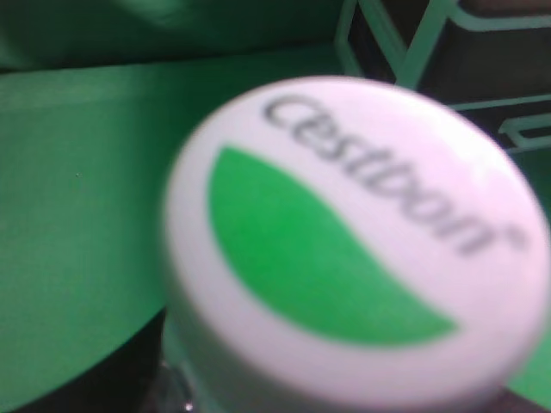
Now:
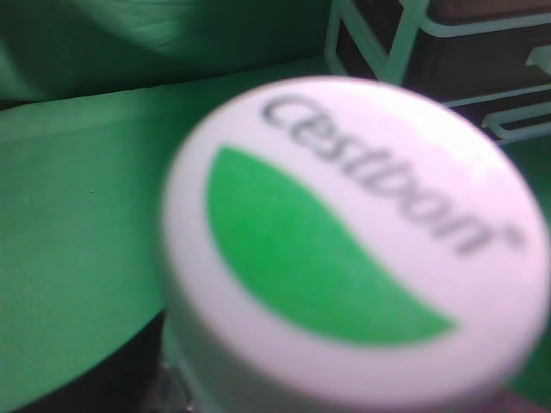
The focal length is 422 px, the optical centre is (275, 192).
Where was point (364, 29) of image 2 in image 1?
[382, 17]
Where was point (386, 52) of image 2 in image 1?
[406, 46]
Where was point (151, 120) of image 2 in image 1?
[145, 99]
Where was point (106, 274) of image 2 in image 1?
[86, 264]
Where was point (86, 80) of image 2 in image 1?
[77, 51]
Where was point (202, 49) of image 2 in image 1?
[205, 27]
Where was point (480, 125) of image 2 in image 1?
[496, 130]
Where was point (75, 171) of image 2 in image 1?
[59, 150]
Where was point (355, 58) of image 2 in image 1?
[369, 49]
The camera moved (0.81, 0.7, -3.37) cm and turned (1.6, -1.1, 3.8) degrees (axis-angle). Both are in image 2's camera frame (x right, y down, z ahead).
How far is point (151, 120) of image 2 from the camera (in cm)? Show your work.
Same point in image 1: (145, 99)
Lens distortion: small
Without the rotation = (145, 99) rotated by (-1.6, 1.1, -3.8) degrees = (149, 120)
Disparity in x = 149 − 151 = -2 px, too small to triangulate
Depth ≈ 57.9 cm
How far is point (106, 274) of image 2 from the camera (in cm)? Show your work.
Same point in image 1: (86, 264)
Lens distortion: small
Without the rotation = (86, 264) rotated by (-1.6, 1.1, -3.8) degrees = (100, 288)
Disparity in y = 288 − 274 = 14 px
Pixels from centre = 288 − 192 = 96 px
Depth = (focal length × move down − pixels from centre × move ahead) ÷ disparity = (422 × 0.7 − 96 × (-3.37)) ÷ 14 = (295.4 − (-323.52)) ÷ 14 = 618.92 ÷ 14 = 44.2 cm
